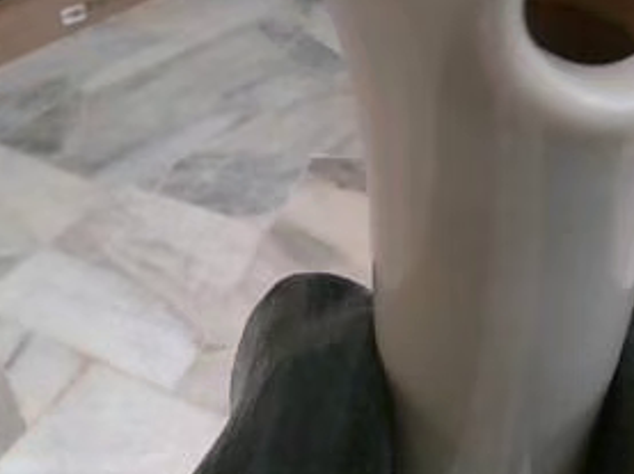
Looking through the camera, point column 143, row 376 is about 116cm away.
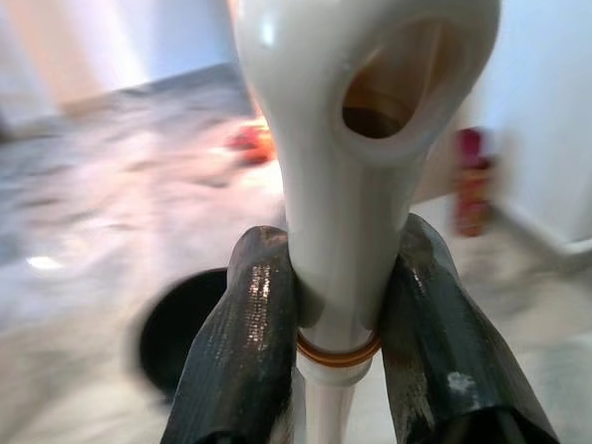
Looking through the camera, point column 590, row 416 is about 81cm away.
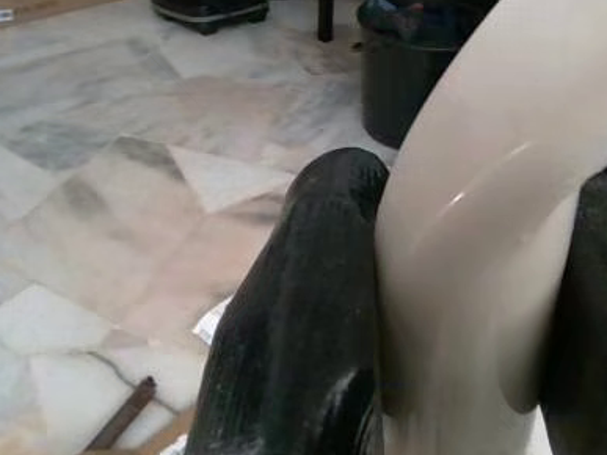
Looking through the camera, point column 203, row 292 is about 107cm away.
